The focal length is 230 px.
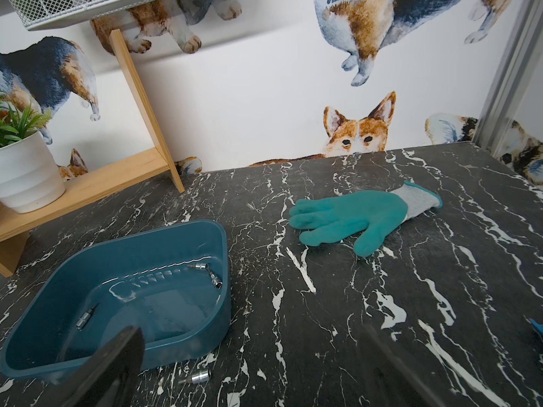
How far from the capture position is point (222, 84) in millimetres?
515

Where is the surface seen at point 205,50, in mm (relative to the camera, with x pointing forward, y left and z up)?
(480, 145, 306)

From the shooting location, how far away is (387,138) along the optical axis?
0.564 m

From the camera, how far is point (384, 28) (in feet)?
1.480

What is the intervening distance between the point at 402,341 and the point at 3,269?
0.649m

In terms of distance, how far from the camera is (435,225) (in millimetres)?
353

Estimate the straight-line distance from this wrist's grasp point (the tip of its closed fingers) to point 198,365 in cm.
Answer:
20.1

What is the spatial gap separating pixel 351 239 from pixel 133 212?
0.458 m

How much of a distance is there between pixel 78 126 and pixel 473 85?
0.943 meters

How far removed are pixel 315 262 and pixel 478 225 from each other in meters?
0.230

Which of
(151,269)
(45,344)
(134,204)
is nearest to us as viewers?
(45,344)

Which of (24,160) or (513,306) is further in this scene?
(24,160)

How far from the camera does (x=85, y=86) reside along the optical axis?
531 millimetres

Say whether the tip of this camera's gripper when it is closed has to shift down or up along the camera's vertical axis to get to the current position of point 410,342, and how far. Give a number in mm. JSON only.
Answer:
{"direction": "down", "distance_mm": 77}

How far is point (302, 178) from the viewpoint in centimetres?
49.8

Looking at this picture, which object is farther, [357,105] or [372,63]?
[357,105]

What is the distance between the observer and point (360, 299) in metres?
0.278

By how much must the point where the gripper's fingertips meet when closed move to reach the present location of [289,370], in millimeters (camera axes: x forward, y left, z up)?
(136, -25, -105)

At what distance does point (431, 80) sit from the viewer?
0.495 m

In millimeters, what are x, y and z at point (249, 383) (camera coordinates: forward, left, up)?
(225, 23, -168)

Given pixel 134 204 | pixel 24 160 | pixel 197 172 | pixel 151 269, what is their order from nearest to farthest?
1. pixel 151 269
2. pixel 24 160
3. pixel 134 204
4. pixel 197 172

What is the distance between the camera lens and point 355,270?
30.9 centimetres

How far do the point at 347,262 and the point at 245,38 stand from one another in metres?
0.446

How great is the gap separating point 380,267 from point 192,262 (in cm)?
26.8

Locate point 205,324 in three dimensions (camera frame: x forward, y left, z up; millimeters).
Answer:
(207, 63, -106)

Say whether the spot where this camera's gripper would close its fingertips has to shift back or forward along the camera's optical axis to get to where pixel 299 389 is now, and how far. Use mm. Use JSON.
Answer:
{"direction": "forward", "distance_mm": 123}

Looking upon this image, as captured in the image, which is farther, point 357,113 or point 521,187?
point 357,113
